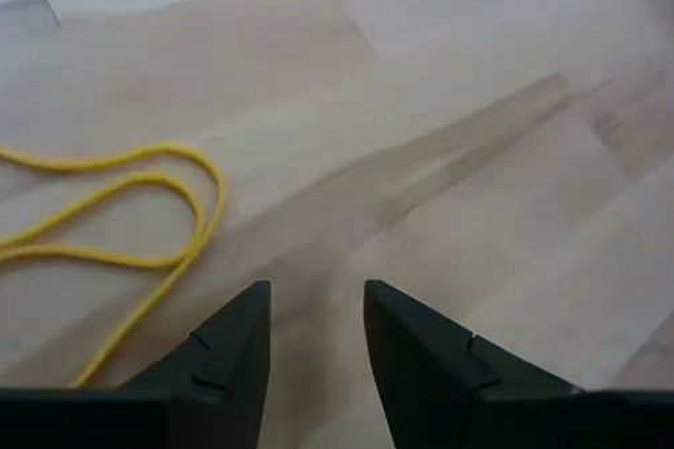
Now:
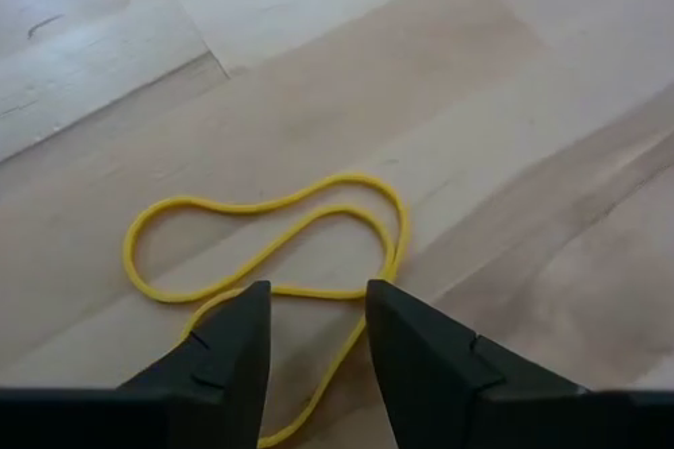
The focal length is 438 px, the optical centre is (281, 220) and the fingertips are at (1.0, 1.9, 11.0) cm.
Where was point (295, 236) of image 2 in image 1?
[104, 200]
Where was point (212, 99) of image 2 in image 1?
[36, 45]
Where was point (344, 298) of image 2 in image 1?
[149, 266]
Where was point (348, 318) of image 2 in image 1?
[147, 285]
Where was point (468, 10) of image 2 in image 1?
[315, 12]
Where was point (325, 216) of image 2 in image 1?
[140, 183]
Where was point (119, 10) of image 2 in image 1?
out of view
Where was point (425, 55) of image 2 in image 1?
[267, 46]
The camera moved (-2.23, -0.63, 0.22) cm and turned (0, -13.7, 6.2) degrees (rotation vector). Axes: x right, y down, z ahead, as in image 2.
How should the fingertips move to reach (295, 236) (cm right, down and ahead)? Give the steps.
Match in image 1: (104, 200)
Lens distortion: small
With the camera's turn undone = (104, 200) rotated by (0, 13.7, -6.2) degrees = (216, 214)
Disparity in x = 216 - 295 = -79 px
Pixels from centre = 216 - 281 = -65 px
Depth = (focal length * move right - pixels from centre * move ahead) / disparity = (438 * (-2.23) - (-65) * 0.22) / (-79) = (-976.74 - (-14.3)) / (-79) = -962.44 / (-79) = 12.2 cm
Right of the camera = (x - centre x) * depth / focal length = (295 - 281) * 12.2 / 438 = 0.4 cm
Down from the camera = (y - centre y) * depth / focal length = (236 - 220) * 12.2 / 438 = 0.4 cm
Offset = (right, down, depth) - fingertips = (0.4, 0.4, 12.2) - (1.0, 1.9, 11.0) = (-0.6, -1.5, 1.2) cm
Between the fingers? no
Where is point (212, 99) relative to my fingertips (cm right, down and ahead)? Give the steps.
Match in image 1: (36, 45)
Lens distortion: small
With the camera's turn undone = (36, 45) rotated by (0, 13.7, -6.2) degrees = (144, 82)
Disparity in x = 144 - 212 = -68 px
Pixels from centre = 144 - 281 = -137 px
Depth = (focal length * move right - pixels from centre * move ahead) / disparity = (438 * (-2.23) - (-137) * 0.22) / (-68) = (-976.74 - (-30.14)) / (-68) = -946.6 / (-68) = 13.9 cm
Right of the camera = (x - centre x) * depth / focal length = (212 - 281) * 13.9 / 438 = -2.2 cm
Down from the camera = (y - centre y) * depth / focal length = (99 - 220) * 13.9 / 438 = -3.8 cm
Offset = (right, down, depth) - fingertips = (-2.2, -3.8, 13.9) - (1.0, 1.9, 11.0) = (-3.2, -5.7, 2.9) cm
Between the fingers? no
